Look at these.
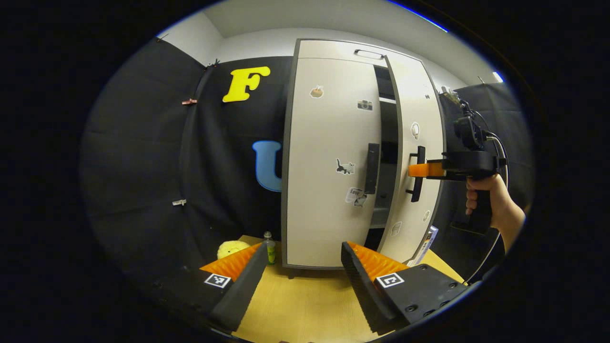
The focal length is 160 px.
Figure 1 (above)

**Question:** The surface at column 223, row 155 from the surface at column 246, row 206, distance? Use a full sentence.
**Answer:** The actual distance between the surface at column 223, row 155 and the surface at column 246, row 206 is close to 35.8 cm.

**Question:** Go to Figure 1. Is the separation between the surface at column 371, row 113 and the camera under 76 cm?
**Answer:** yes

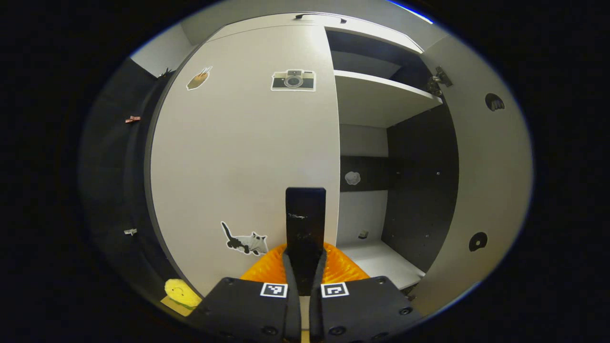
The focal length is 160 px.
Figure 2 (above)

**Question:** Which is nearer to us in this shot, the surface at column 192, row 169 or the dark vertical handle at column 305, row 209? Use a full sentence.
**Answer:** Comparing how far the surface at column 192, row 169 and the dark vertical handle at column 305, row 209 are from the camera, the nearer is the dark vertical handle at column 305, row 209.

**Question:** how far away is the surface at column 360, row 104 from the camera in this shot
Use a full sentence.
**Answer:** From where the picture was taken, the surface at column 360, row 104 is about 28.1 cm away.

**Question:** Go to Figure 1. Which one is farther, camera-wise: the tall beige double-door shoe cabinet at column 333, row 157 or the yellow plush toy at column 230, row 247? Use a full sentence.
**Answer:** Of the tall beige double-door shoe cabinet at column 333, row 157 and the yellow plush toy at column 230, row 247, the one farther from the camera is the yellow plush toy.

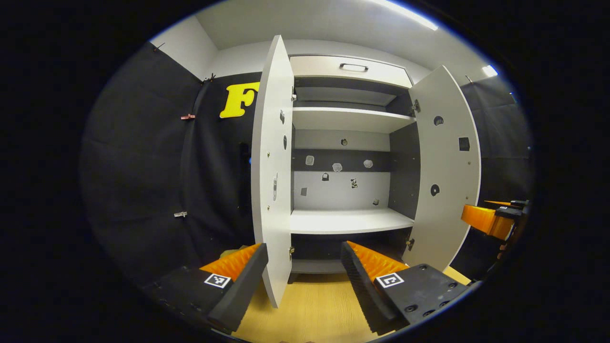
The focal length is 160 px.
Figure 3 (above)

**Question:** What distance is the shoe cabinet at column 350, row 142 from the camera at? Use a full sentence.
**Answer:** Seen from the camera, the shoe cabinet at column 350, row 142 lies at a depth of 73.9 cm.

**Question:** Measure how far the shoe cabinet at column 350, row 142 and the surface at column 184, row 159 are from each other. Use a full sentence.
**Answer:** As the crow flies, the shoe cabinet at column 350, row 142 to the surface at column 184, row 159 is 97.9 cm.

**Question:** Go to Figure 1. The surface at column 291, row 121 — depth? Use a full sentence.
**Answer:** From the lens, the surface at column 291, row 121 is about 39.5 cm away.

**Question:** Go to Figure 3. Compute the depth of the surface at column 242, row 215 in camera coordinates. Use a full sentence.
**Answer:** The scene depth at the surface at column 242, row 215 is 85.0 cm.

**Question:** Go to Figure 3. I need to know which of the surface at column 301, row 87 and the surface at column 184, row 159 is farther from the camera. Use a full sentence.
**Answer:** Between the surface at column 301, row 87 and the surface at column 184, row 159, the one lying at greater depth is the surface at column 184, row 159.

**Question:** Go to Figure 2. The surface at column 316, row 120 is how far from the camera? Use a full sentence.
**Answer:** The depth of the surface at column 316, row 120 is 14.4 cm.

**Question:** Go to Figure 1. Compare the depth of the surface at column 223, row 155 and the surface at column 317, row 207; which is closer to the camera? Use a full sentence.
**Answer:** Comparing how far the surface at column 223, row 155 and the surface at column 317, row 207 are from the camera, the nearer is the surface at column 317, row 207.

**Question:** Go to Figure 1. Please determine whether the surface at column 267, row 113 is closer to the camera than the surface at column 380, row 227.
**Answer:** no

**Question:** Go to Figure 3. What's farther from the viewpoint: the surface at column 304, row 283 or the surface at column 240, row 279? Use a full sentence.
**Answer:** Ranking the surface at column 304, row 283 and the surface at column 240, row 279 by depth, the farther comes out as the surface at column 304, row 283.

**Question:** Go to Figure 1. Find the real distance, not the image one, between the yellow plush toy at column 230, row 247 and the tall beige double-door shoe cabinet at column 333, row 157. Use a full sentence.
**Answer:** From the yellow plush toy at column 230, row 247 to the tall beige double-door shoe cabinet at column 333, row 157 it is 61.4 cm.

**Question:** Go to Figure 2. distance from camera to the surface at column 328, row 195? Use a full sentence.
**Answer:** Relative to the camera, the surface at column 328, row 195 sits at a depth of 14.3 cm.

